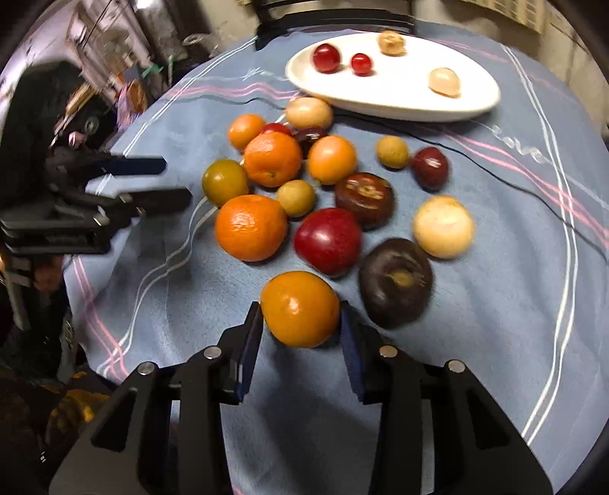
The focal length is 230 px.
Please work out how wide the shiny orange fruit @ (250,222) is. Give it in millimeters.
46 mm
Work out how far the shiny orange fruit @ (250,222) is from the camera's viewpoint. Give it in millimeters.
133 mm
